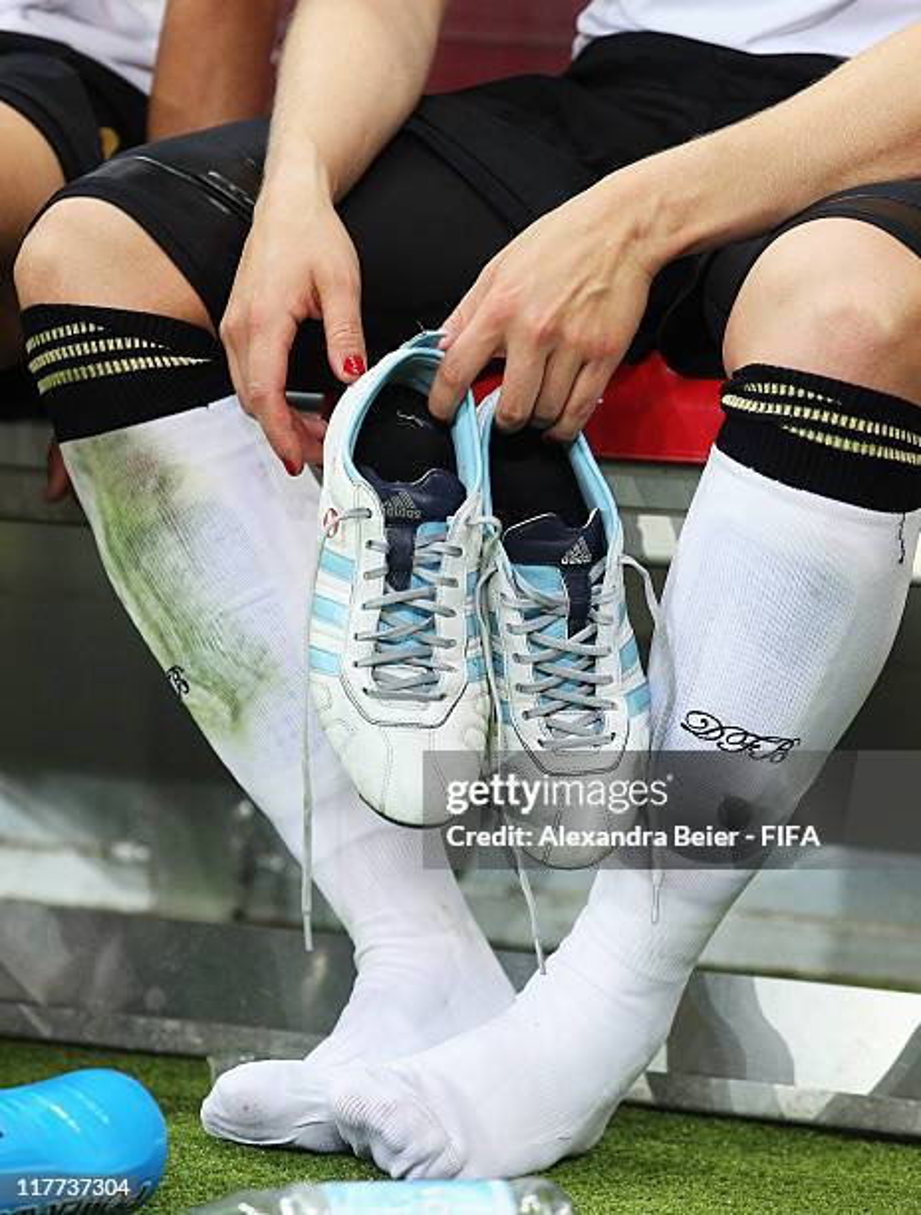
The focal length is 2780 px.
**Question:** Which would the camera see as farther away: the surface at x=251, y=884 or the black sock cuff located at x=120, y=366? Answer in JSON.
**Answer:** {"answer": "surface at x=251, y=884"}

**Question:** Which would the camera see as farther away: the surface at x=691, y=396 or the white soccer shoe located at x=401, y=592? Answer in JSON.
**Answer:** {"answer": "surface at x=691, y=396"}

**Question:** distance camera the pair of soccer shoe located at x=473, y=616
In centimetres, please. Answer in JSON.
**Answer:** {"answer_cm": 148.5}

